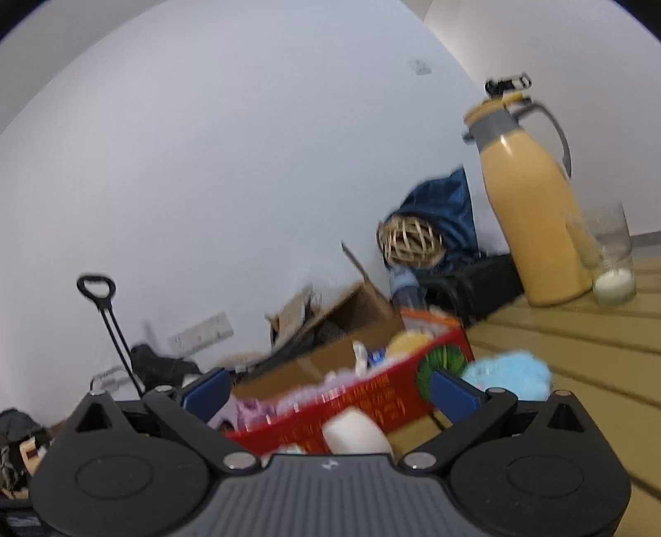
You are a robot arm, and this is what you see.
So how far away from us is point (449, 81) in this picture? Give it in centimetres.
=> Somewhere near 106.1 cm.
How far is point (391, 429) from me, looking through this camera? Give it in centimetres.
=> Depth: 27.8 cm.
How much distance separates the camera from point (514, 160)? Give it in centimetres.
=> Roughly 33.9 cm from the viewpoint.
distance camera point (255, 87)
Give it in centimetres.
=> Point (255, 87) sits about 102.8 cm away.
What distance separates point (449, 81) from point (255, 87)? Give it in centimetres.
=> It's about 85.5 cm.
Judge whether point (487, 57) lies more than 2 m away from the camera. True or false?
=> False
